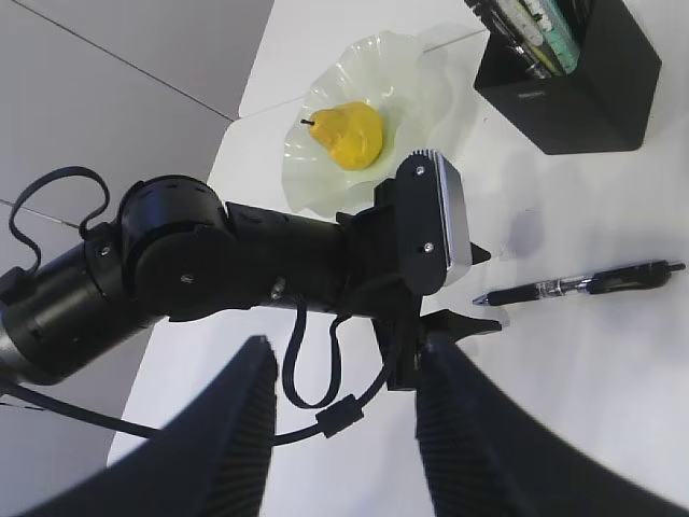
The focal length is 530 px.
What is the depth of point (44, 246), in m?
1.18
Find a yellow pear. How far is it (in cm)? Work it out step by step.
Pixel: (348, 129)
Edge pixels: (332, 109), (375, 159)
Size in the image = sqrt((375 - 332)^2 + (159 - 109)^2) = 66 px
Real size ≈ 7.1 cm
Depth = focal length * real size / size in the image = 530 * 7.1 / 66 = 57.0 cm
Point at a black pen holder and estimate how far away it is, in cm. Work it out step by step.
Pixel: (592, 110)
Edge pixels: (502, 113), (660, 59)
Size in the image = sqrt((660 - 502)^2 + (113 - 59)^2) = 167 px
Real size ≈ 11.7 cm
Depth = focal length * real size / size in the image = 530 * 11.7 / 167 = 37.1 cm
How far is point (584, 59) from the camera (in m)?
0.31
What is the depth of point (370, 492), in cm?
43.6
